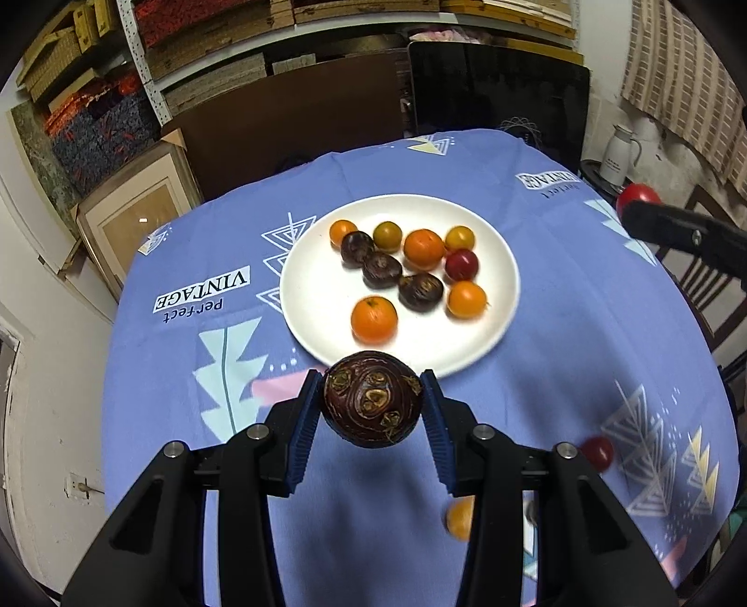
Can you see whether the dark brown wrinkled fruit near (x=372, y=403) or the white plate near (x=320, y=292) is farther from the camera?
the white plate
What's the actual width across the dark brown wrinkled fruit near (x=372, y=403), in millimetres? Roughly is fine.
approx. 37 mm
